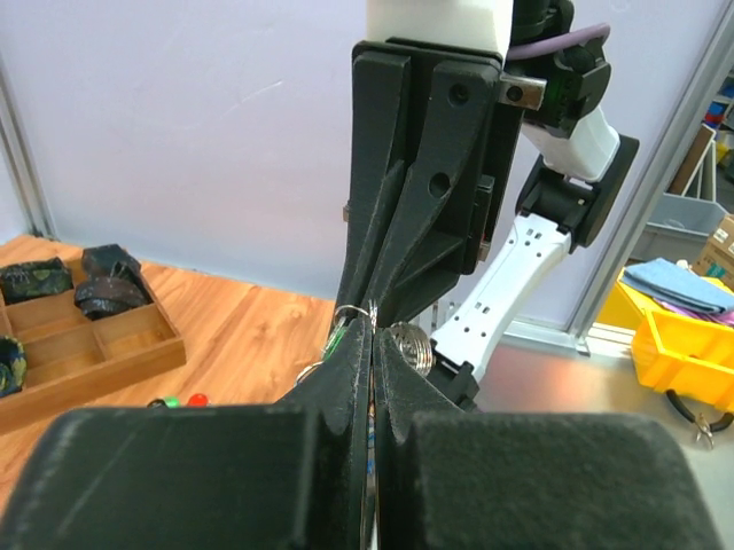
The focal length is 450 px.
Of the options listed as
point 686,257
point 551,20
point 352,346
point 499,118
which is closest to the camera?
point 352,346

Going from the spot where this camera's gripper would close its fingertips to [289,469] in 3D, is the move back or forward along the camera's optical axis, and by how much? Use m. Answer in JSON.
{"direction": "back", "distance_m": 0.116}

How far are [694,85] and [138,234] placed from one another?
91.2cm

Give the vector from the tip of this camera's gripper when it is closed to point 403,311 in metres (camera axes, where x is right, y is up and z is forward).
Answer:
(0.014, 0.004, 0.049)

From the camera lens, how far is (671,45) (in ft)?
1.806

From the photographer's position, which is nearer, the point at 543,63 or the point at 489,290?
the point at 543,63

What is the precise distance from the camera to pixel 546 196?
50.9 cm

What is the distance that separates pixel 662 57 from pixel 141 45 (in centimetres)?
71.9

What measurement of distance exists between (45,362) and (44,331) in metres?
0.072

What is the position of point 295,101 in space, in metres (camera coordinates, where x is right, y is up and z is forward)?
(-0.118, 0.265, 0.666)

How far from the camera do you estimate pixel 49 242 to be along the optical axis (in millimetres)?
803

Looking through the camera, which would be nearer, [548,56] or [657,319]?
[548,56]

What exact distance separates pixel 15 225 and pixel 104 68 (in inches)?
14.06

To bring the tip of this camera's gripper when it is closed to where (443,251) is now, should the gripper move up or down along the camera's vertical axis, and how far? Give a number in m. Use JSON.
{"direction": "up", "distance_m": 0.031}

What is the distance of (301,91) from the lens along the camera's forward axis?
0.658 metres

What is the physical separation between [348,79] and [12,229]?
0.674 metres

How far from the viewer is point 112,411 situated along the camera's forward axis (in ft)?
0.114

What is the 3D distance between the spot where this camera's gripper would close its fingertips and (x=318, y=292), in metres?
0.710

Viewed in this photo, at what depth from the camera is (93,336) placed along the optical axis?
0.593m

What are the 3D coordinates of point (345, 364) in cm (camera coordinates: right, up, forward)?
(-0.7, -2.0, 10.4)

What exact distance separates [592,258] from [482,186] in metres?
0.611

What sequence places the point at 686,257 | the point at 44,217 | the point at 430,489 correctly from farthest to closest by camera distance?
the point at 686,257 → the point at 44,217 → the point at 430,489

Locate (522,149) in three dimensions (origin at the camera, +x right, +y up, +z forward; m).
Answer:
(0.219, 0.192, 0.660)

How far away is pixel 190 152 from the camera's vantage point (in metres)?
0.738

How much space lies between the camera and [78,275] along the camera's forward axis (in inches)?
25.79

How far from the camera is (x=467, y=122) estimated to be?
0.522 ft

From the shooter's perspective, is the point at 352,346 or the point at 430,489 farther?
the point at 352,346
